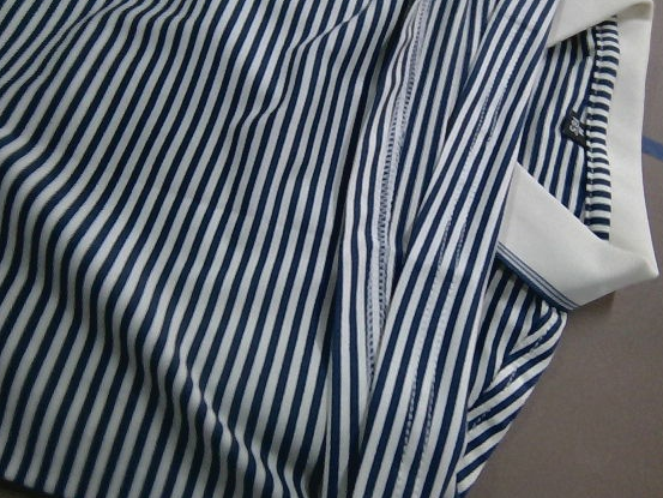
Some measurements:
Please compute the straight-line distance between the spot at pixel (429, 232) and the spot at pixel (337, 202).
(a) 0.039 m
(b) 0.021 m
(a)
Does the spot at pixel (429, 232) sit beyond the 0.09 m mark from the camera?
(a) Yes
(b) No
(a)
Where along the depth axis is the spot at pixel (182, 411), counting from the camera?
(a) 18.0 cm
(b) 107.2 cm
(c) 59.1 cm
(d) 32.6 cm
(a)
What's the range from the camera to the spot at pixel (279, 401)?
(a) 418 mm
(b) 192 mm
(b)
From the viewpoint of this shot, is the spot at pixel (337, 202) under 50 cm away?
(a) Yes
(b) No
(a)
